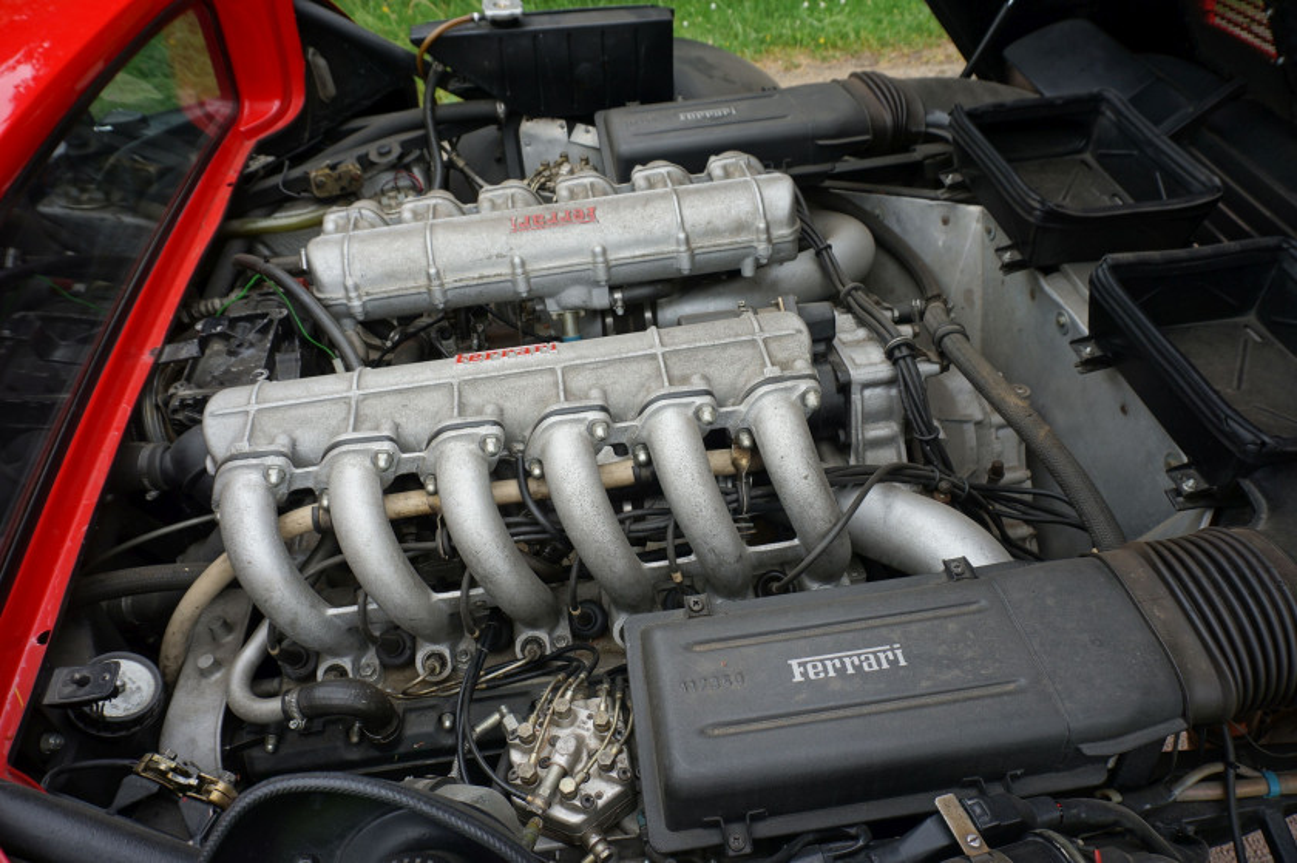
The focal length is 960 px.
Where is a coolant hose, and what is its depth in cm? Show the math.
Position in the image: (394, 510)
Edge pixels: (176, 607), (755, 459)
Span in pixels = sqrt((755 - 176)**2 + (607 - 459)**2) = 598 px
Physical span ~ 54.1 cm
Distance = focal length * physical span / span in pixels = 960 * 54.1 / 598 = 86.8 cm
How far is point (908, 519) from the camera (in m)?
0.858
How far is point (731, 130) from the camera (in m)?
1.190
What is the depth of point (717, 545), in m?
0.822
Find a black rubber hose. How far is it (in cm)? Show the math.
Position in the image: (993, 383)
Edge pixels: (836, 195), (1120, 544)
Span in pixels = sqrt((1120 - 836)**2 + (544 - 195)**2) = 450 px
Physical span ~ 43.1 cm
Distance = focal length * physical span / span in pixels = 960 * 43.1 / 450 = 91.9 cm
